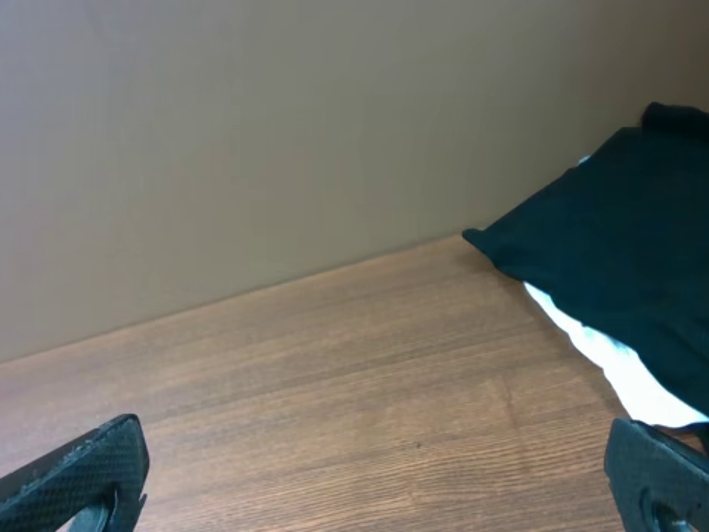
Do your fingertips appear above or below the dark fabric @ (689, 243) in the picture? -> Below.
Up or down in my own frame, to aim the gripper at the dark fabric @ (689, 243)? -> Down.
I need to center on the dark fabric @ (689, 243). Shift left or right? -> Right.
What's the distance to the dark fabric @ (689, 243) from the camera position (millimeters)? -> 384 millimetres.
